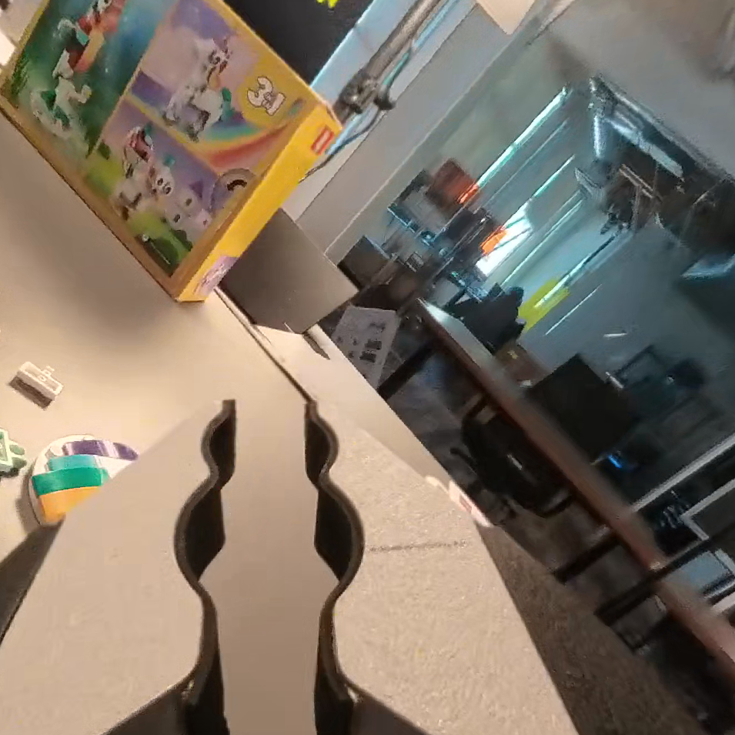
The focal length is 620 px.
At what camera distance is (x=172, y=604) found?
75 mm

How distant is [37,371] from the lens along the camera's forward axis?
0.723 feet

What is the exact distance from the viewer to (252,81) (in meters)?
0.373

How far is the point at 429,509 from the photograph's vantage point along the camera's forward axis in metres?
0.100

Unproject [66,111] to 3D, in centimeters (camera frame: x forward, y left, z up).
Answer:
(40.1, 19.6, 16.0)

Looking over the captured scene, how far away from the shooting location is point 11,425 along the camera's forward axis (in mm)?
195

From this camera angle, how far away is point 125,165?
393 mm

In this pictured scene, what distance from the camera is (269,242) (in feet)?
1.892

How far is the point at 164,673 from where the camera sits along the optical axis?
0.065 meters

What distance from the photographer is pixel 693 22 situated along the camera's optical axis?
488.3cm
